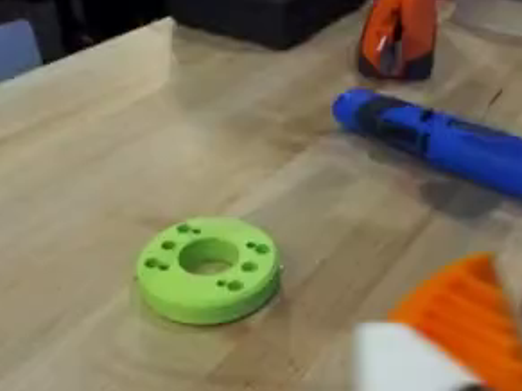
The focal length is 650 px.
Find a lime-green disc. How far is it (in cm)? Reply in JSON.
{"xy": [208, 260], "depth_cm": 43.8}
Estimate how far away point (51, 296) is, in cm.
40.9
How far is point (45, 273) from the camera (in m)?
0.426
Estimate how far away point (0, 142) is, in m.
0.554
